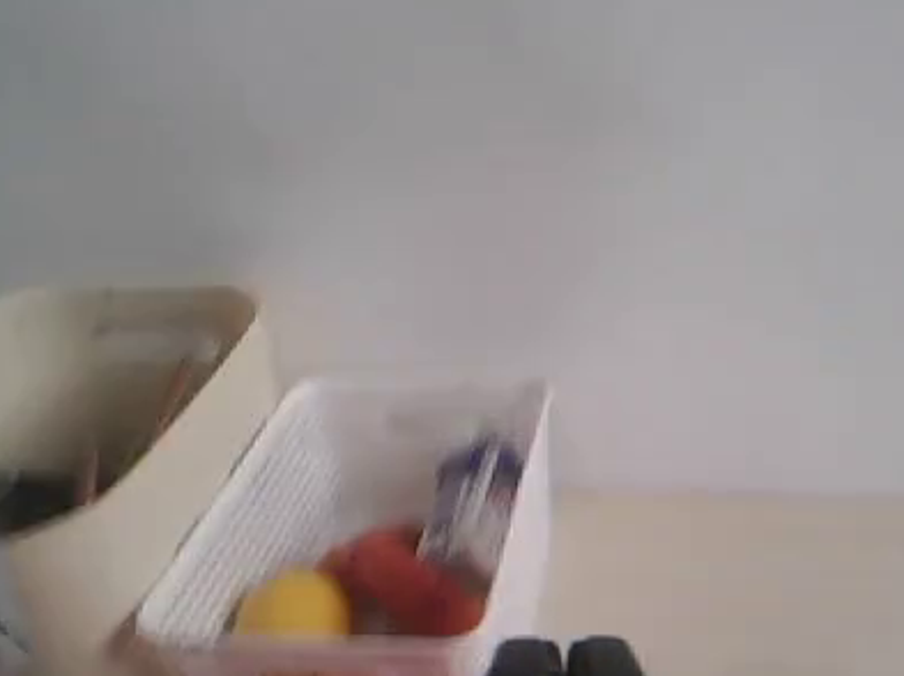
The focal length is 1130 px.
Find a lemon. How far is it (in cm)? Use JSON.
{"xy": [297, 605], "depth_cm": 50.9}
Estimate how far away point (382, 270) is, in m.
0.605
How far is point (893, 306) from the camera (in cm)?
57.0
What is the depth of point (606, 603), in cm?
56.8
